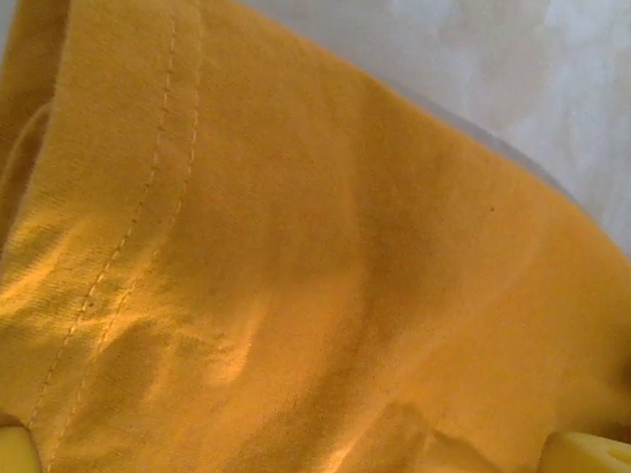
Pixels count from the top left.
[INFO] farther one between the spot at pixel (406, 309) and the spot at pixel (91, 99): the spot at pixel (406, 309)
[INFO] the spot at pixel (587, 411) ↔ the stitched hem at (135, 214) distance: 7 inches
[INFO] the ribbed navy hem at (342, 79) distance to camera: no ribbed navy hem in this image
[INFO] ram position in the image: not found
